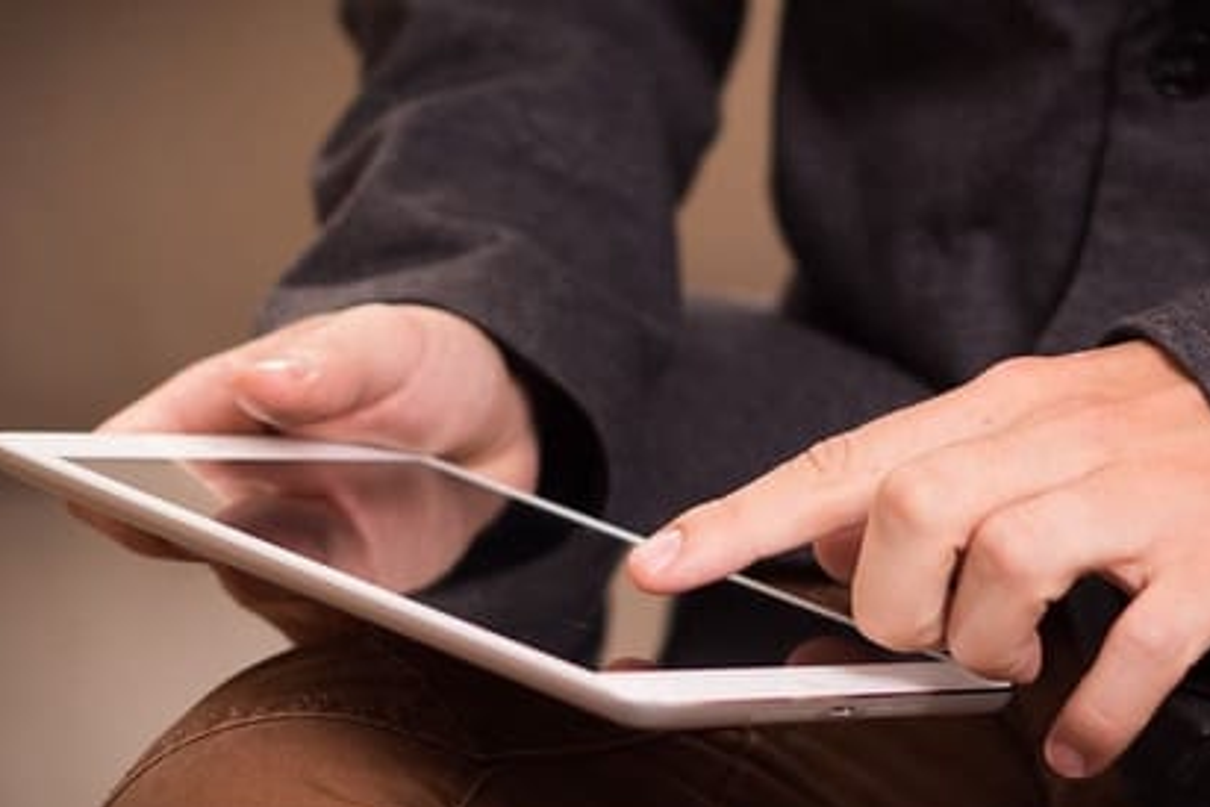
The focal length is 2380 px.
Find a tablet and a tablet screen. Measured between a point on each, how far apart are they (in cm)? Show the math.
Tablet: pixel (496, 575), depth: about 55.5 cm
Tablet screen: pixel (493, 564), depth: about 56.5 cm
Offset in the image plane: about 0.3 cm
Depth offset = 56.5 - 55.5 = 1.0 cm
Total distance = sqrt(offset in the image plane^2 + depth offset^2) = sqrt(0.3^2 + 1.0^2) = 1.0 cm
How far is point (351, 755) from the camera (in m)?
0.49
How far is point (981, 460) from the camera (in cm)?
46.2
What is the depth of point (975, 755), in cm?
56.4
